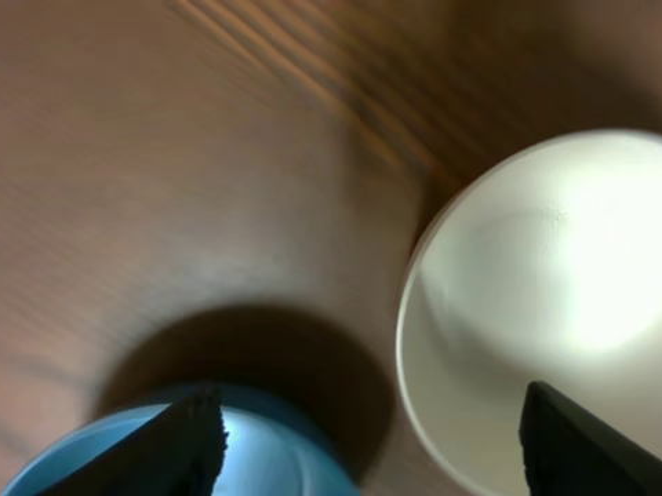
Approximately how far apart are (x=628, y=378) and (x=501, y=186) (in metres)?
0.128

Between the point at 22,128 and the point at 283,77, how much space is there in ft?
0.414

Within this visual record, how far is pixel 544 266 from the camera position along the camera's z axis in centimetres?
24.1

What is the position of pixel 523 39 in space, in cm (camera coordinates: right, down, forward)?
(9.9, -10.7, 22.2)

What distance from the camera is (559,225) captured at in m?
0.236

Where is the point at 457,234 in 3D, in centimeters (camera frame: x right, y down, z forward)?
(6.8, -0.7, 23.6)

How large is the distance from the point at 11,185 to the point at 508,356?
273 millimetres

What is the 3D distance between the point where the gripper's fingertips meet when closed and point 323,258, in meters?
0.145

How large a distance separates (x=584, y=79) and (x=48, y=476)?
30.9 centimetres

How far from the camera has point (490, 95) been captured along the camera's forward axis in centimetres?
22.6

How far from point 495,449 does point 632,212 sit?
5.55 inches

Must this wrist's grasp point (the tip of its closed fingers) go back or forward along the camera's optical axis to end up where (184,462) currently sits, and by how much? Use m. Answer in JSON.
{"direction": "back", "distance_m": 0.017}

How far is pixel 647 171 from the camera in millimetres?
193

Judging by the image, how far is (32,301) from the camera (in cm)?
23.6

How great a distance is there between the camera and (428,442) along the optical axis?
0.196m

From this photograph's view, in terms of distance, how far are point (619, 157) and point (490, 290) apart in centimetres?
9.2

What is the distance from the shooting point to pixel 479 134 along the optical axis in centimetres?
22.9

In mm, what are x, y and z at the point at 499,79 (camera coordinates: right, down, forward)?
(87, -87, 225)

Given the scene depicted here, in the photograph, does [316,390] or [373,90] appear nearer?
[373,90]

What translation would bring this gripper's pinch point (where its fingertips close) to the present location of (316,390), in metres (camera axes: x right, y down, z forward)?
(-0.014, 0.045, 0.154)

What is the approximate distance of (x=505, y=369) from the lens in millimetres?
250

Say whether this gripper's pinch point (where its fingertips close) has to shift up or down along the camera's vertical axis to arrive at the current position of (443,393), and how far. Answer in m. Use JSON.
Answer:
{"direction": "down", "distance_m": 0.046}

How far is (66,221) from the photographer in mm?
230
